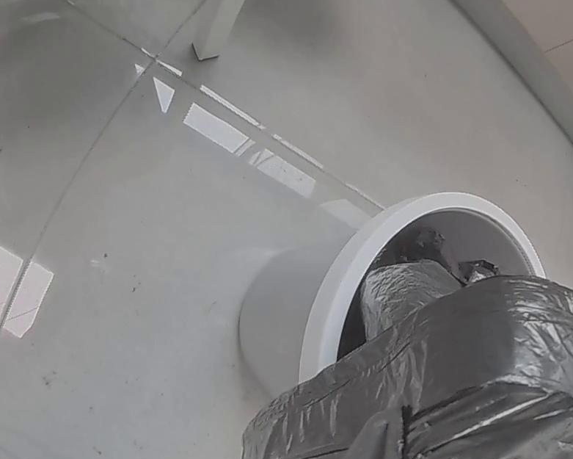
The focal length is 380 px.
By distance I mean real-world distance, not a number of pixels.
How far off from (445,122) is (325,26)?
247 millimetres

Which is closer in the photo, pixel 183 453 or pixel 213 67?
pixel 183 453

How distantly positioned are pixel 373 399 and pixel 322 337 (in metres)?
0.086

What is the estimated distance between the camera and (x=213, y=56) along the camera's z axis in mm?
433

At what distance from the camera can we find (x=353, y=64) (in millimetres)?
507

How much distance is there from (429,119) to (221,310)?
1.366 ft

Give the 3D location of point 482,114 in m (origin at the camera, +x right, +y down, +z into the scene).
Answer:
(0.348, -0.213, 0.608)

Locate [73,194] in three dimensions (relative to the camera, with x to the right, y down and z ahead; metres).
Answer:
(-0.213, -0.032, 0.370)

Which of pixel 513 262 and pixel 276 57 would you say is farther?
pixel 276 57

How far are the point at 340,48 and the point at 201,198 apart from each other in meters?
0.285

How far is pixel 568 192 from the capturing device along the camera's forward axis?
0.717 metres

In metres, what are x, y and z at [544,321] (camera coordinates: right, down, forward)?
(0.063, 0.024, 0.079)

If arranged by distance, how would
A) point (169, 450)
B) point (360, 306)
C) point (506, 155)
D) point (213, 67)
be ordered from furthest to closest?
point (506, 155) → point (213, 67) → point (169, 450) → point (360, 306)

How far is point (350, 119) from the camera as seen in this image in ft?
1.634

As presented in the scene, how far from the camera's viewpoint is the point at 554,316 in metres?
0.080

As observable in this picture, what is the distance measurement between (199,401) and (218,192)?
0.223 m

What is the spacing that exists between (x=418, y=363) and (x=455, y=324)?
15 millimetres

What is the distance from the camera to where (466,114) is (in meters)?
0.589

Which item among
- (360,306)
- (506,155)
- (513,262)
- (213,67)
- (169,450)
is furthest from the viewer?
(506,155)

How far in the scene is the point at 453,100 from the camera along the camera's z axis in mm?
580

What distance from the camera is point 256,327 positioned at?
388 mm

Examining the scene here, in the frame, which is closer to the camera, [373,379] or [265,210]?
[373,379]

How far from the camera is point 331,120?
48.7 cm
